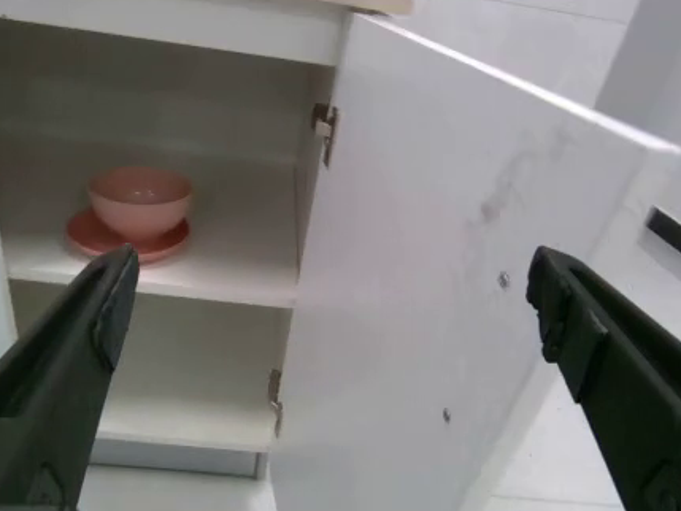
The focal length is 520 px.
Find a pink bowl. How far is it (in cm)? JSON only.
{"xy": [156, 205], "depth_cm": 67.1}
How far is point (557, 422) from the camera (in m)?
1.080
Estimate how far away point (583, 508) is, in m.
0.931
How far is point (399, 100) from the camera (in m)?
0.371
